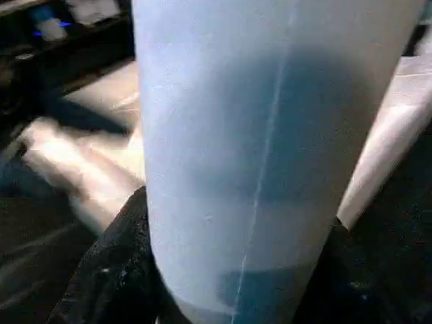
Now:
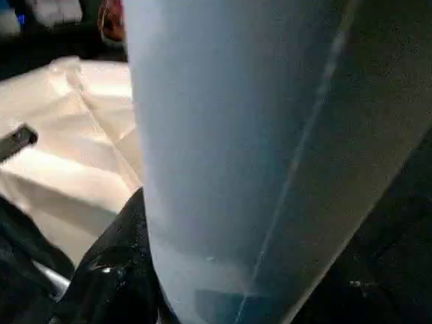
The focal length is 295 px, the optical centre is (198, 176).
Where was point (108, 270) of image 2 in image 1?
on the gripper
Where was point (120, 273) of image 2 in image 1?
on the gripper
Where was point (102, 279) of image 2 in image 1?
on the gripper
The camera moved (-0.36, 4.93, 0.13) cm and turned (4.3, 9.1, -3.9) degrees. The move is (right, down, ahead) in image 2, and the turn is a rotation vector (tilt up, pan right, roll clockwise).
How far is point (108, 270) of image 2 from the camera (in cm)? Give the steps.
Same point in image 1: it moves with the camera, so can't triangulate
Depth ≈ 6.4 cm
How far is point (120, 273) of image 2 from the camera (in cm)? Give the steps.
Same point in image 1: it moves with the camera, so can't triangulate
Depth ≈ 6.4 cm
